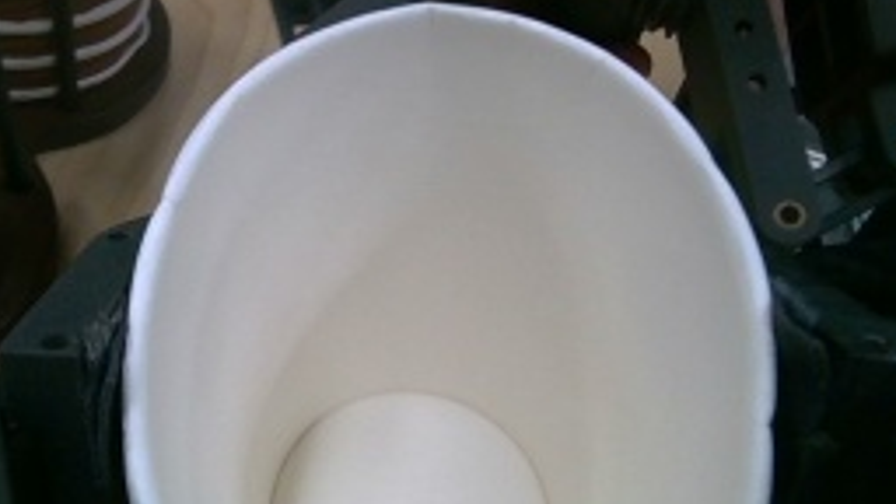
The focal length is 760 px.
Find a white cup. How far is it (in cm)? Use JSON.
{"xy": [449, 358], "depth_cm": 12.4}
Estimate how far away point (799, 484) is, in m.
0.072
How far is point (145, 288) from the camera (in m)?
0.073
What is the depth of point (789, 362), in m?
0.074
